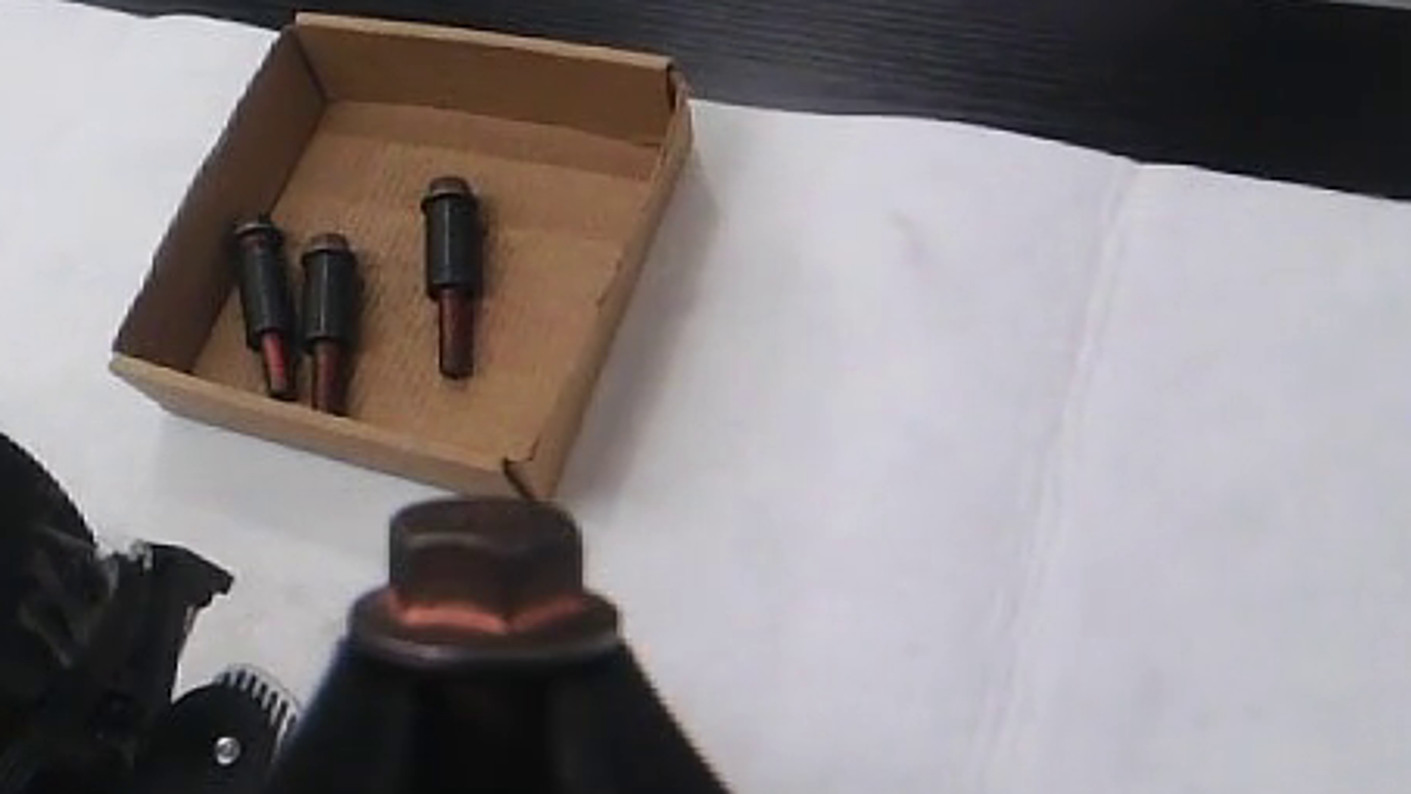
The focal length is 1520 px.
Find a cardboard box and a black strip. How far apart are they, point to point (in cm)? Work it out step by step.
Cardboard box: pixel (608, 309), depth: about 48.5 cm
Black strip: pixel (982, 29), depth: about 53.2 cm
Difference across the image: about 16.5 cm
Depth difference = 53.2 - 48.5 = 4.7 cm
Total distance = sqrt(difference across the image^2 + depth difference^2) = sqrt(16.5^2 + 4.7^2) = 17.2 cm
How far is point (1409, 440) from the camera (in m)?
0.421
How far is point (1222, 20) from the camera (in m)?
0.507
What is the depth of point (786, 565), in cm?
45.4
